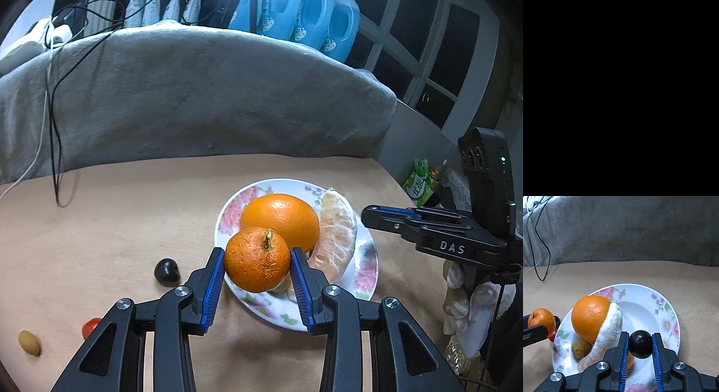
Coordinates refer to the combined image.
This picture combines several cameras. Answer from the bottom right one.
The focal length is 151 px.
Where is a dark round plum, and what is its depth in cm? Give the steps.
Location: (640, 344)
Opposite edges: (639, 330), (641, 359)
Apparent size = √((641 - 639)² + (359 - 330)²) = 29 px
Real size ≈ 2.4 cm
Depth = focal length · real size / apparent size = 151 · 2.4 / 29 = 12.5 cm
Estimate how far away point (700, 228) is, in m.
0.21
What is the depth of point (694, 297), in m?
0.22
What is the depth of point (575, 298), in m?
0.28
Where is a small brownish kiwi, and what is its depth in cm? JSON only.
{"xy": [581, 347], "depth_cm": 18.3}
